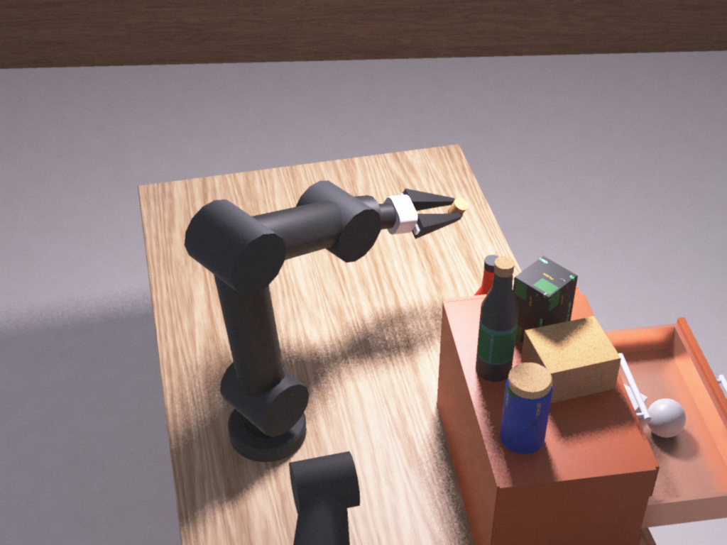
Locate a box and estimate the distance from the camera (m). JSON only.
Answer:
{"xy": [574, 357], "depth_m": 1.820}

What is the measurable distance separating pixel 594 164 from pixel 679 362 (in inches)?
82.53

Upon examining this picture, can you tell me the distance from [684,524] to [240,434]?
1.403m

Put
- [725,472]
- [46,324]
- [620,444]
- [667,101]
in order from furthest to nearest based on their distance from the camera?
[667,101], [46,324], [725,472], [620,444]

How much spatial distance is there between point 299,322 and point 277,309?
6.1 cm

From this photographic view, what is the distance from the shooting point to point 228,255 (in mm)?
1743

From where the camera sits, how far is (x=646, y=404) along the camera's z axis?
6.757ft

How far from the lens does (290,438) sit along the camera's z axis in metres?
2.079

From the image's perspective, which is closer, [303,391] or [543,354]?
[543,354]

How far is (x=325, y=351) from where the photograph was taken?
7.529ft

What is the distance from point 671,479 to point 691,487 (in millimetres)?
34

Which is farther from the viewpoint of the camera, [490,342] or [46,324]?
[46,324]

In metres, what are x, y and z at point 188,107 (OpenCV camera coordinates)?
(-0.671, -0.633, 4.415)

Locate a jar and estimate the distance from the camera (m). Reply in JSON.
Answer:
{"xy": [526, 408], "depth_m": 1.688}

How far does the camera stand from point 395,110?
439.9 cm

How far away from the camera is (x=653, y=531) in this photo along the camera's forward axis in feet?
9.633

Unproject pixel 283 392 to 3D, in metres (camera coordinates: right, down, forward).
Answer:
(-0.139, 0.209, 1.997)

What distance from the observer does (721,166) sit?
162.33 inches

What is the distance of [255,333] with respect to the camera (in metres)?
1.892
